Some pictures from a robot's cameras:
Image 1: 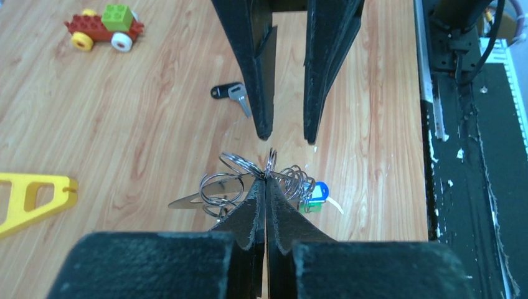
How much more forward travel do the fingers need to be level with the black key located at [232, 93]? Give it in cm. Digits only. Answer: 22.1
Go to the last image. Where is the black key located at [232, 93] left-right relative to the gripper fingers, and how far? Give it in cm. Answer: 5.0 left
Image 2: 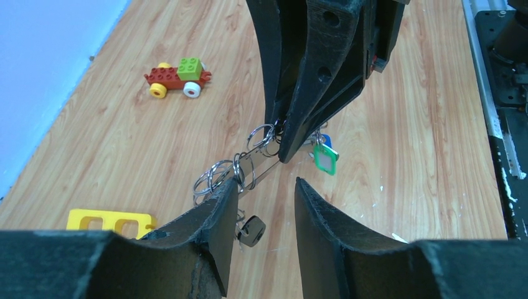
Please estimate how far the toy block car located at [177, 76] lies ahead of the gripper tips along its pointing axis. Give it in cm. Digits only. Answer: 30.4
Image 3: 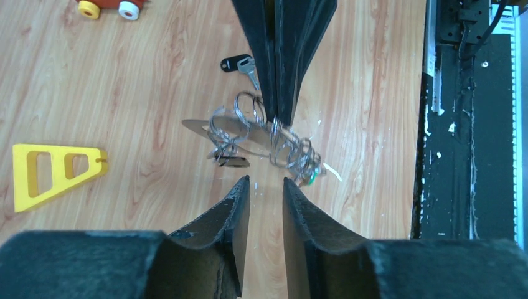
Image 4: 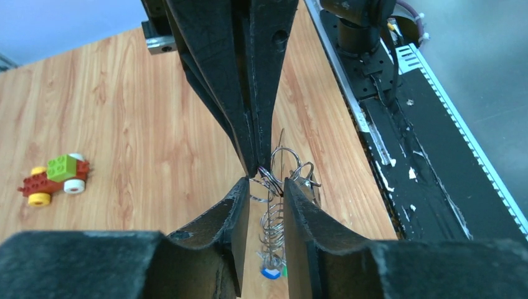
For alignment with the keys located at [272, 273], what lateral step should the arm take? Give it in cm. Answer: 0.6 right
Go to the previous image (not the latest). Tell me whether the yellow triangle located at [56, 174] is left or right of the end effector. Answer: left
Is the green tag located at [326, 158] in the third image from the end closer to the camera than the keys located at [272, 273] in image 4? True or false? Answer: true
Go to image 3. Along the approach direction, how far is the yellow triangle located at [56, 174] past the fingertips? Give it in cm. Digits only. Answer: 12.5
